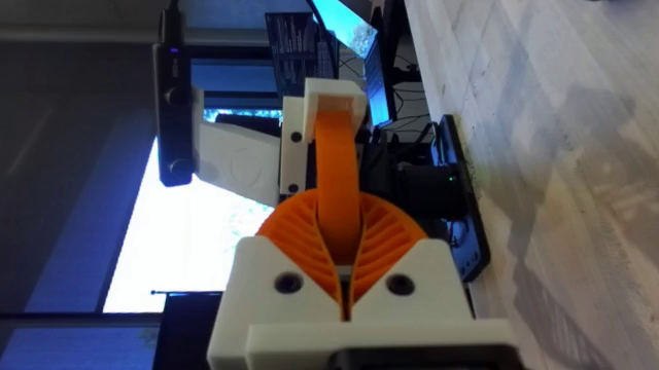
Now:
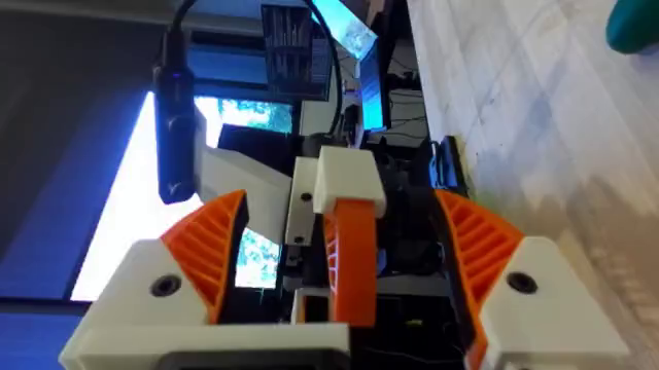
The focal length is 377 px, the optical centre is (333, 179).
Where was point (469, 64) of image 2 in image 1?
[460, 41]
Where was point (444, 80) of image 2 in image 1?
[440, 62]
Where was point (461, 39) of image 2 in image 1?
[452, 19]
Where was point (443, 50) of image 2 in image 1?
[437, 33]
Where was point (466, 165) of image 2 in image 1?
[464, 141]
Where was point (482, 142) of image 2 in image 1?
[476, 115]
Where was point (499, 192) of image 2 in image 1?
[495, 161]
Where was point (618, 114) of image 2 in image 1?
[593, 61]
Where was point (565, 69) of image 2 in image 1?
[544, 28]
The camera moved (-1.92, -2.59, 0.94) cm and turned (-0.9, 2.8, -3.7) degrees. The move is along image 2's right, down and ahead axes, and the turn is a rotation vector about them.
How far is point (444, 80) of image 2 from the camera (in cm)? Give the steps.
Match in image 1: (440, 62)
Lens distortion: small
Corrected for the turn = (440, 62) rotated by (0.9, -2.8, 3.7) degrees = (428, 64)
Disparity in x = 428 - 444 = -16 px
Pixels from centre = 428 - 333 = 95 px
Depth = (focal length × move right - pixels from centre × move ahead) / disparity = (377 × (-1.92) - 95 × 0.94) / (-16) = (-723.84 - 89.3) / (-16) = -813.14 / (-16) = 50.8 cm
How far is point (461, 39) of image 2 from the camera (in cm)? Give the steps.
Match in image 1: (452, 19)
Lens distortion: small
Corrected for the turn = (452, 19) rotated by (0.9, -2.8, 3.7) degrees = (443, 22)
Disparity in x = 443 - 461 = -18 px
Pixels from centre = 443 - 333 = 110 px
Depth = (focal length × move right - pixels from centre × move ahead) / disparity = (377 × (-1.92) - 110 × 0.94) / (-18) = (-723.84 - 103.4) / (-18) = -827.24 / (-18) = 46.0 cm
